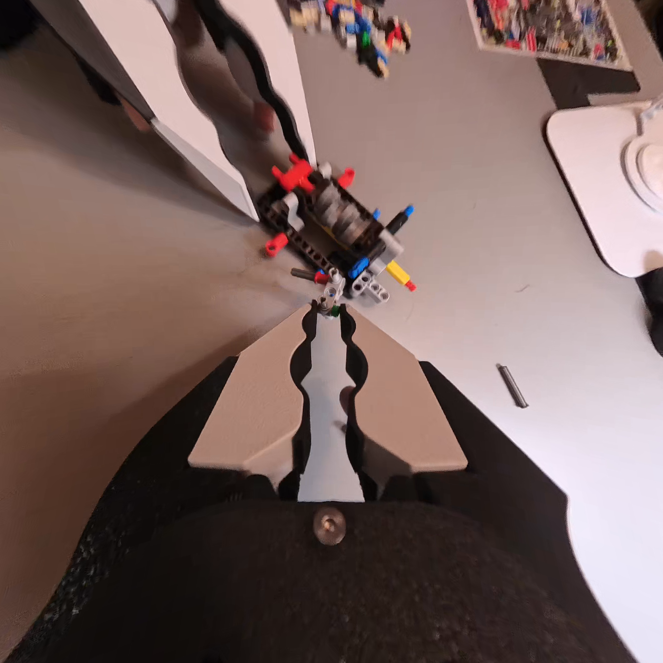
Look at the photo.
Q: Which is farther from the spot the photo was taken from, the surface at (502, 11) or the surface at (420, 447)?
A: surface at (502, 11)
Q: Say which is nearer to the lens: the surface at (199, 654) or the surface at (289, 456).
A: surface at (199, 654)
Q: Less than 0.1 metres from the camera: is that where the surface at (547, 448) is? True or false?
A: False
Q: Measure how far the surface at (244, 522) and the surface at (289, 456) are from each other. (Unit: meters) Leave out the unit.
A: 0.021
